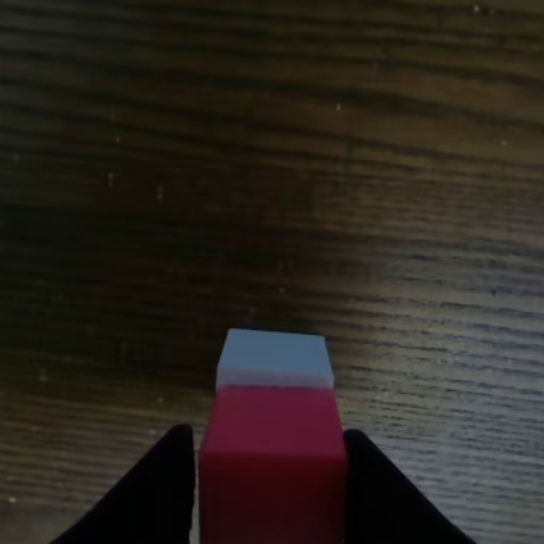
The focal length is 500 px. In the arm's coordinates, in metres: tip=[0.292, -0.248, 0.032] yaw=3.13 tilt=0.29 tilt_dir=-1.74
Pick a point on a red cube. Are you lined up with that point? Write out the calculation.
Red cube: pixel (271, 428)
Where the gripper would land: (260, 459)
Offset right in the picture ~ 0.002 m
Offset up in the picture ~ 0.010 m
Picture right, in the arm's axes = (cos(yaw), sin(yaw)) = (cos(3.13), sin(3.13)) = (-1.000, 0.012)
Picture up, in the arm's axes = (-sin(yaw), cos(yaw)) = (-0.012, -1.000)
Move = offset right * picture right + offset up * picture up = 0.002 * (-1.000, 0.012) + 0.010 * (-0.012, -1.000) = (-0.002, -0.010) m
New position = tip + move = (0.292, -0.248) + (-0.002, -0.010) = (0.290, -0.258) m
Distance to move = sqrt((-0.002)**2 + (-0.010)**2) = 0.010 m
Lined up (within 0.02 m)? 0.010 < 0.02, so yes
